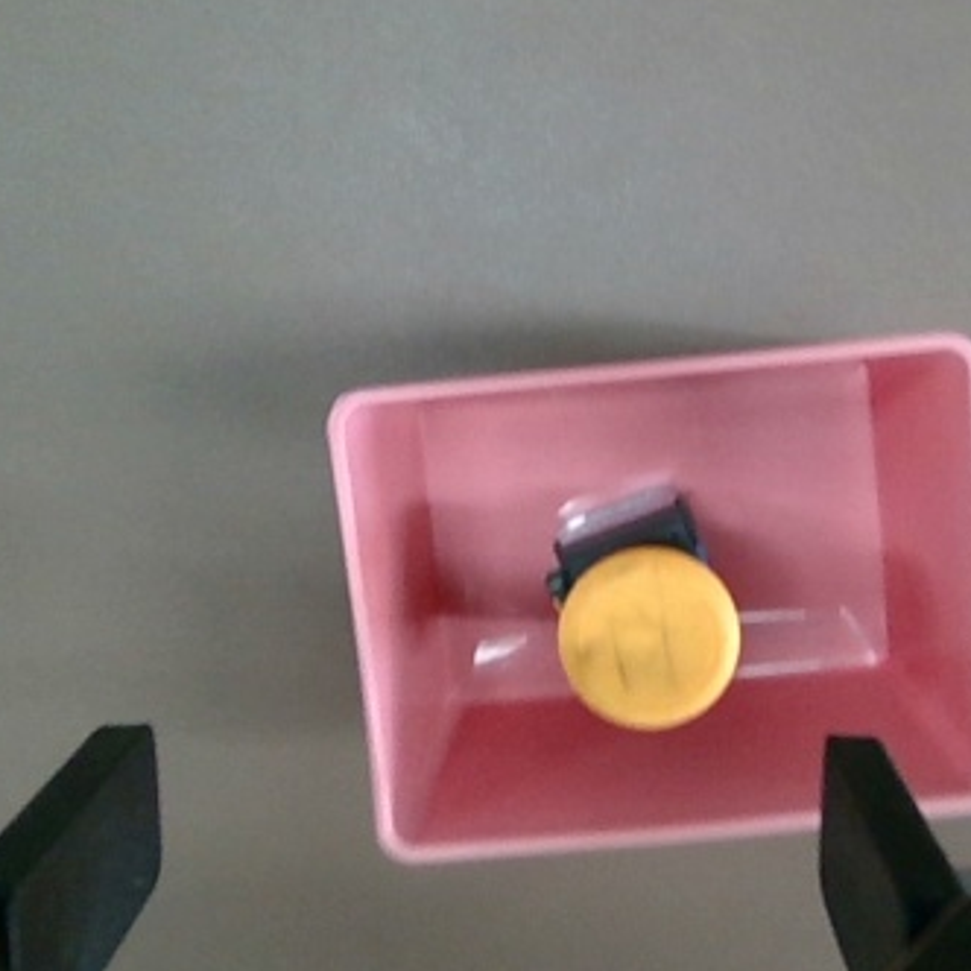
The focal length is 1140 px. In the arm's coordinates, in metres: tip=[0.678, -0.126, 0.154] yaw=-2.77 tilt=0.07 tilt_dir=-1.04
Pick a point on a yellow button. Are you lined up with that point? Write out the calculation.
Yellow button: at (647, 621)
Spot straight below the gripper: (537, 533)
Gap right in the picture ≈ 0.025 m
Gap up in the picture ≈ -0.001 m
Picture right, in the arm's axes = (cos(yaw), sin(yaw)) = (cos(-2.77), sin(-2.77)) = (-0.932, -0.363)
Picture up, in the arm's axes = (-sin(yaw), cos(yaw)) = (0.363, -0.932)
Move = gap right * picture right + gap up * picture up = 0.025 * (-0.932, -0.363) + (-0.001) * (0.363, -0.932) = (-0.024, -0.008) m
Target = tip + move = (0.678, -0.126) + (-0.024, -0.008) = (0.654, -0.134) m
Length of the move = sqrt((-0.024)^2 + (-0.008)^2) = 0.025 m
Lined up (within 0.02 m)? 0.025 >= 0.02, so no
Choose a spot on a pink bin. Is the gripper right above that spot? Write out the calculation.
Pink bin: at (832, 463)
Spot straight below the gripper: (537, 533)
Gap right in the picture ≈ 0.082 m
Gap up in the picture ≈ 0.018 m
Picture right, in the arm's axes = (cos(yaw), sin(yaw)) = (cos(-2.77), sin(-2.77)) = (-0.932, -0.363)
Picture up, in the arm's axes = (-sin(yaw), cos(yaw)) = (0.363, -0.932)
Move = gap right * picture right + gap up * picture up = 0.082 * (-0.932, -0.363) + 0.018 * (0.363, -0.932) = (-0.070, -0.047) m
Target = tip + move = (0.678, -0.126) + (-0.070, -0.047) = (0.608, -0.173) m
Length of the move = sqrt((-0.070)^2 + (-0.047)^2) = 0.084 m
Lined up (within 0.02 m)? 0.084 >= 0.02, so no
